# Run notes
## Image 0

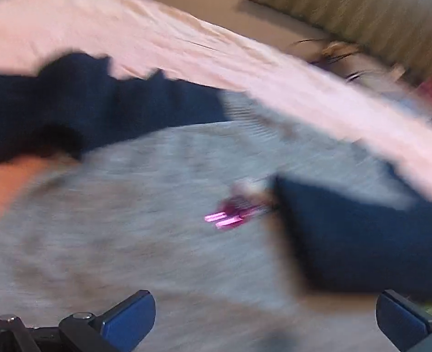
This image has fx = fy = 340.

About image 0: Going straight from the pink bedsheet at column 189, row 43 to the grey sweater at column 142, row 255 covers 36.9 centimetres.
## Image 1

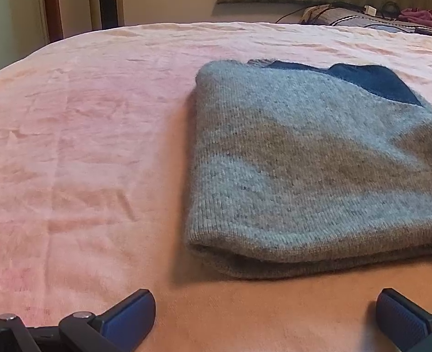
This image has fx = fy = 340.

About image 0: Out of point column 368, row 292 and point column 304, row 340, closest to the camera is point column 304, row 340.
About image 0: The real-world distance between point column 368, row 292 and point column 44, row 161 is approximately 23.4 centimetres.
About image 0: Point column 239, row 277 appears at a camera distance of 18.8 centimetres.
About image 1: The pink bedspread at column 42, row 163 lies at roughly 24.5 centimetres from the camera.
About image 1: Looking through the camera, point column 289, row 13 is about 137.8 centimetres away.
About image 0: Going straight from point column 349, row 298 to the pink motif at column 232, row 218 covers 9.5 centimetres.
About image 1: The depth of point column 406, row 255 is 14.8 centimetres.
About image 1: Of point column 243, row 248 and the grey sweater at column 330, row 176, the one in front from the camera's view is point column 243, row 248.
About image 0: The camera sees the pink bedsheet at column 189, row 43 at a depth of 46.6 centimetres.
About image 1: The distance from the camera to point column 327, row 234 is 14.5 centimetres.
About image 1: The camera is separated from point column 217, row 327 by 13.1 centimetres.
